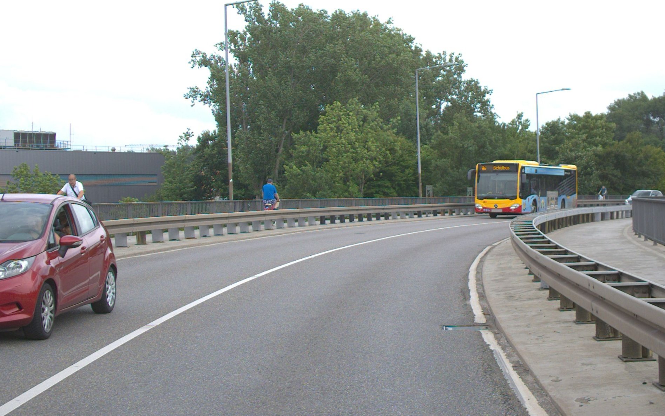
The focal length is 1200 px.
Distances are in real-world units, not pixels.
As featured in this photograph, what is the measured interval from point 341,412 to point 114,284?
6.15 meters

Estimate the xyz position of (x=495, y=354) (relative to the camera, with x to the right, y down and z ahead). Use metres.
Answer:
(1.47, 1.31, 10.83)

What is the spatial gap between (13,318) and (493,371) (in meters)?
4.91

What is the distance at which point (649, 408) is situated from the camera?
7742mm

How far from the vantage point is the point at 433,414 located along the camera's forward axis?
8.29 meters

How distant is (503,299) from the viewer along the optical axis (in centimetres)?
1564

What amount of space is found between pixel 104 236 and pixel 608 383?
6.28 metres

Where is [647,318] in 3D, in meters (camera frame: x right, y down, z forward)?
(2.19, 0.76, 8.37)

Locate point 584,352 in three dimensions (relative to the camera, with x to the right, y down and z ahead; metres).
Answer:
(2.16, 1.23, 10.31)

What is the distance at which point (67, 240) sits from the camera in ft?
41.2

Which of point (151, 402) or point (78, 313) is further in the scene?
point (78, 313)

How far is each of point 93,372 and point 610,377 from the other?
4040 mm

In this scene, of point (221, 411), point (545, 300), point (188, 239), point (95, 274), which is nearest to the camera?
point (221, 411)

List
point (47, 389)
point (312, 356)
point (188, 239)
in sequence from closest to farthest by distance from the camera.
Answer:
1. point (47, 389)
2. point (312, 356)
3. point (188, 239)

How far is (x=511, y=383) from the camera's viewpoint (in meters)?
9.30

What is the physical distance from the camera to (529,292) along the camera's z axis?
16277mm

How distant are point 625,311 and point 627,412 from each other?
1429mm

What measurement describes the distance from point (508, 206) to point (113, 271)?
51295 millimetres

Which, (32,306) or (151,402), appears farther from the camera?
(32,306)

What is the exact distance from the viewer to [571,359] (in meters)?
10.0

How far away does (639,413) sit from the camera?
768 cm

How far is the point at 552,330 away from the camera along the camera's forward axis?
12051mm
